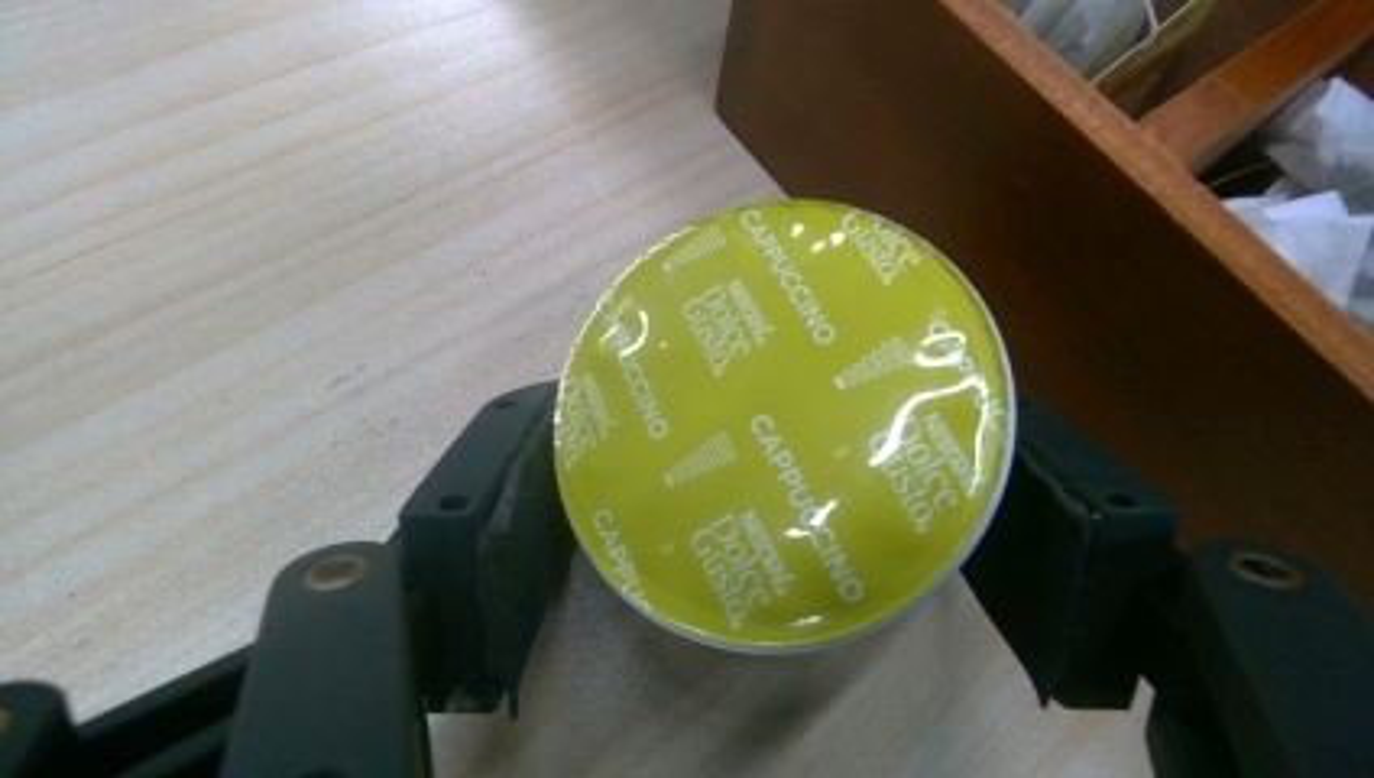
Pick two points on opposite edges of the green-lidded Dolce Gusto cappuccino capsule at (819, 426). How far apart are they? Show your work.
Real size: about 4.6 cm
Endpoints: (555, 426), (1012, 426)
Apparent size = 1012 - 555 = 457 px
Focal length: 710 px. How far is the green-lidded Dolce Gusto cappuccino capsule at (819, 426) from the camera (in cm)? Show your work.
Distance from the camera = focal length * real size / apparent size = 710 * 4.6 / 457 = 7.1 cm
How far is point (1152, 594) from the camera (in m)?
0.07
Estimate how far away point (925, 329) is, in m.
0.07
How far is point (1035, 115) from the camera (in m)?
0.08
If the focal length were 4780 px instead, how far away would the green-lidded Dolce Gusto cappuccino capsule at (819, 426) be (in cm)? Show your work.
Distance from the camera = focal length * real size / apparent size = 4780 * 4.6 / 457 = 48.1 cm
